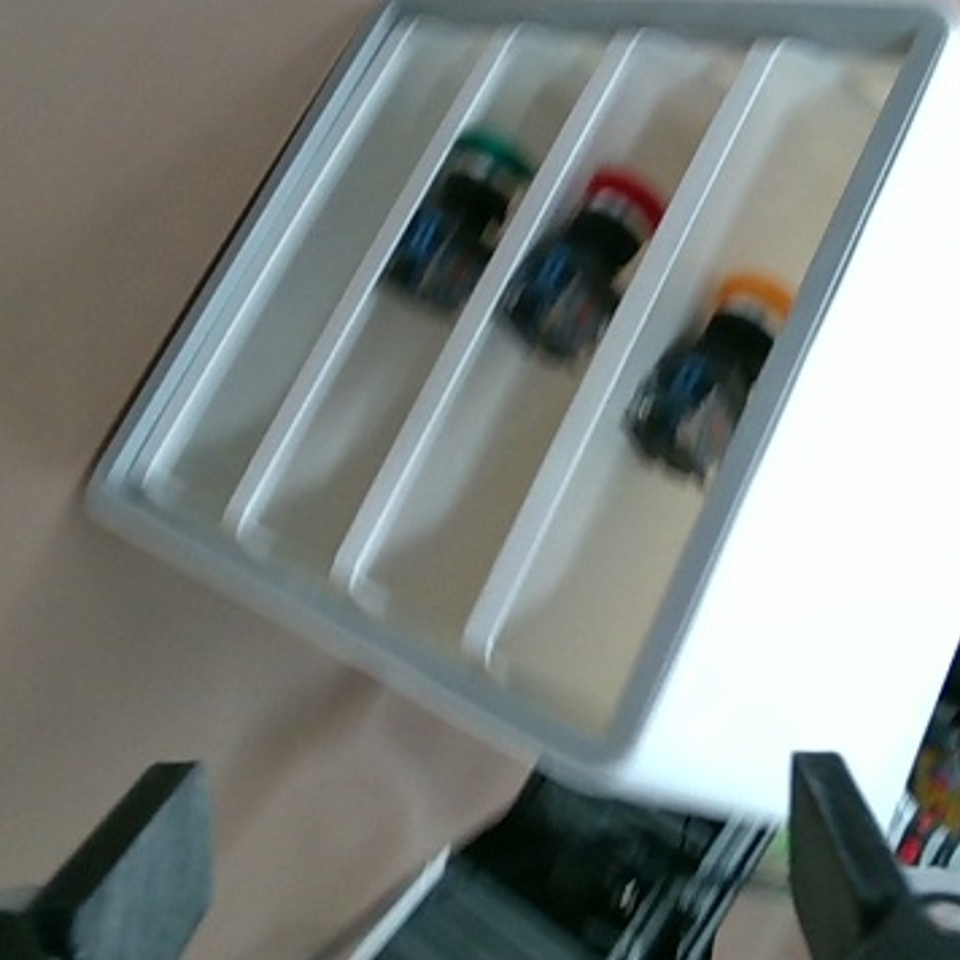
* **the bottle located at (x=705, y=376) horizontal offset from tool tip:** 5.9 cm to the right
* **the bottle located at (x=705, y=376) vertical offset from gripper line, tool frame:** 4.9 cm up
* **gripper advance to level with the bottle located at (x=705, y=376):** 22.1 cm
